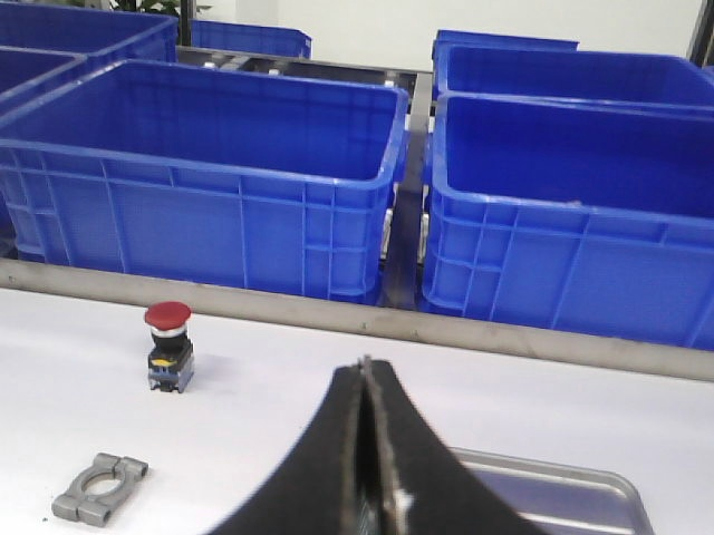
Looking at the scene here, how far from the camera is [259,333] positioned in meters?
0.59

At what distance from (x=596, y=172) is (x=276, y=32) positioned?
160.3 cm

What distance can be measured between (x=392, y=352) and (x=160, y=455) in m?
0.25

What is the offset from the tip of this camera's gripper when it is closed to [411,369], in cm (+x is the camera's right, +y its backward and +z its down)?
(5.5, -43.6, 8.3)

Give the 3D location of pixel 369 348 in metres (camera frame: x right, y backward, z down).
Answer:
(0.017, -0.579, 0.099)

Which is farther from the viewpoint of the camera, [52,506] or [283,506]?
[52,506]

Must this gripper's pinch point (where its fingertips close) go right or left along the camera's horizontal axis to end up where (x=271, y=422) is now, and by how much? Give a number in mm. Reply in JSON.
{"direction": "left", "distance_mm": 73}

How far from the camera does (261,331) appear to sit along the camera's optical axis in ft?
1.95

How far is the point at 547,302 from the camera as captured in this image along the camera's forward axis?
561mm

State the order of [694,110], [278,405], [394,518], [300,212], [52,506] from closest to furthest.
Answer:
[394,518], [52,506], [278,405], [300,212], [694,110]

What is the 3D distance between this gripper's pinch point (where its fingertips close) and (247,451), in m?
0.36

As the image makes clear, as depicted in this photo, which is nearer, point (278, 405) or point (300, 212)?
point (278, 405)

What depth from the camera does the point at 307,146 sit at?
2.720 feet

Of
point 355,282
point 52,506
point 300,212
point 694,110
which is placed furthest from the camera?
point 694,110

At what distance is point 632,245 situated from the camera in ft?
1.67

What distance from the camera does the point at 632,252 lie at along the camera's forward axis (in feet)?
1.68

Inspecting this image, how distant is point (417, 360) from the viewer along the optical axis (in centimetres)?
56.5

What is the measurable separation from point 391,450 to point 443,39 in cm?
180.4

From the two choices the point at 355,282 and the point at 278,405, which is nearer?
the point at 278,405

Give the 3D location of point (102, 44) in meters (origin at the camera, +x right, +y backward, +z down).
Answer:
(-0.506, -1.115, -0.424)

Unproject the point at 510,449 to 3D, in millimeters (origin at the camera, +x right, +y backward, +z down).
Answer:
(131, -464, 164)

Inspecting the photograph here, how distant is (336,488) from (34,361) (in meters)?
0.55

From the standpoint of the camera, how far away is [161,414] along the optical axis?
1.546 feet

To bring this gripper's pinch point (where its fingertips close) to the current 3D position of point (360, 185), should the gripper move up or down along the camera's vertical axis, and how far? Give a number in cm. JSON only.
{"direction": "up", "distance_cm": 9.7}

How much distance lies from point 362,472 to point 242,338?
0.51 metres

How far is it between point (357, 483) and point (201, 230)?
527mm

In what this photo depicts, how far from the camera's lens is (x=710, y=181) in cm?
76.5
